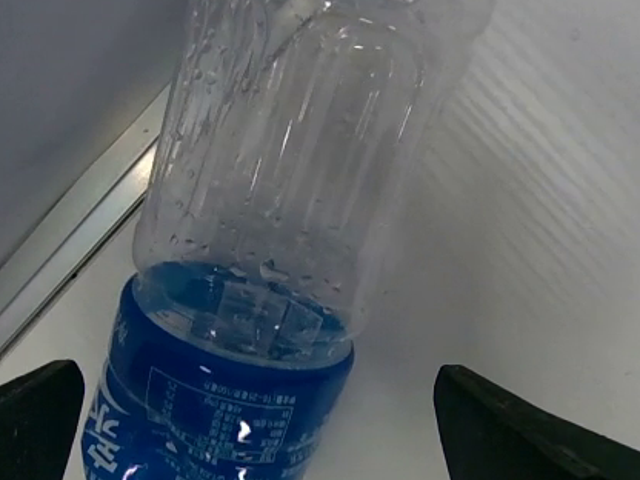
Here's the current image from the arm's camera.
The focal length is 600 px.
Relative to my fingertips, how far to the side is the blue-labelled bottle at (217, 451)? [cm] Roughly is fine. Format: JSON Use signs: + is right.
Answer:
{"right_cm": -1}
